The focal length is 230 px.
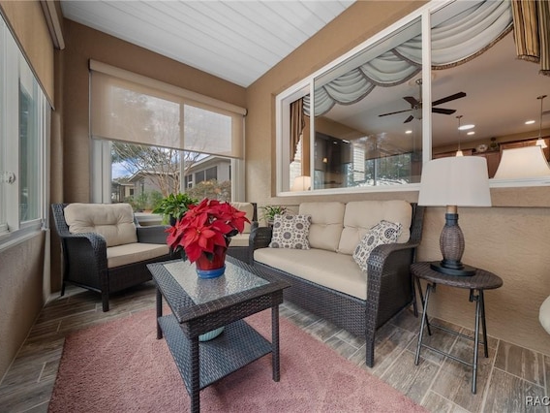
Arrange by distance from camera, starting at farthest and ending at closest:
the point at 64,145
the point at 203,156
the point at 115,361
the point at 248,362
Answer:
the point at 203,156, the point at 64,145, the point at 115,361, the point at 248,362

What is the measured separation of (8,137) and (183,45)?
7.16 ft

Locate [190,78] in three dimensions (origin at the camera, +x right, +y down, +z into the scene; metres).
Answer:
(-1.23, -1.89, 3.42)

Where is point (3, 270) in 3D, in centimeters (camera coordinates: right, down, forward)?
(-148, 35, 134)

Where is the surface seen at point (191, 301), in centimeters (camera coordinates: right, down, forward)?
(-36, 41, 100)

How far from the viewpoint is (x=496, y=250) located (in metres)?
1.48

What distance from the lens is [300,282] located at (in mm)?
1734

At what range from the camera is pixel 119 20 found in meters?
2.65

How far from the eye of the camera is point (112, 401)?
1.11 m

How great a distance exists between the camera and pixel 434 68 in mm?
1844

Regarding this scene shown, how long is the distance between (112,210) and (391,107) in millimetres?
3206

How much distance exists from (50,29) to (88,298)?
99.1 inches

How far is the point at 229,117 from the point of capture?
3.85 m

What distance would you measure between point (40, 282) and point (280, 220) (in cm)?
215

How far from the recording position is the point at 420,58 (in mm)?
1913

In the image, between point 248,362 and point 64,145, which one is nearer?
point 248,362

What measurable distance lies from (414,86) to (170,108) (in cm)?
302

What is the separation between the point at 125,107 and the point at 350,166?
2863 millimetres

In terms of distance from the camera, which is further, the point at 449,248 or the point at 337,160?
the point at 337,160

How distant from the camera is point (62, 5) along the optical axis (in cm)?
245

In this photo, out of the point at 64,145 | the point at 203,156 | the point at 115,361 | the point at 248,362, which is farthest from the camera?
the point at 203,156

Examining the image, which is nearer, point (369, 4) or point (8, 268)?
point (8, 268)

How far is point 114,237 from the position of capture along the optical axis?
248 cm
